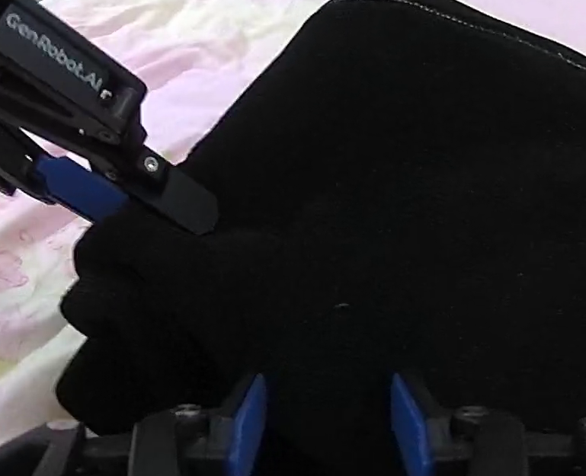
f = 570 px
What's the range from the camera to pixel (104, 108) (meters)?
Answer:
The depth is 0.151m.
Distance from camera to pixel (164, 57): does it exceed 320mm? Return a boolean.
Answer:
True
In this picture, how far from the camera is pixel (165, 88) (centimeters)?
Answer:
It's 50.9cm away.
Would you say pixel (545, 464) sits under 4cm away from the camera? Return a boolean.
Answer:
False
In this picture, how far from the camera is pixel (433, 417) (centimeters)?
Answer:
Roughly 9.9cm.
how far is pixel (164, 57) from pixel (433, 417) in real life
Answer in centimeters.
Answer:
Around 51.0cm.
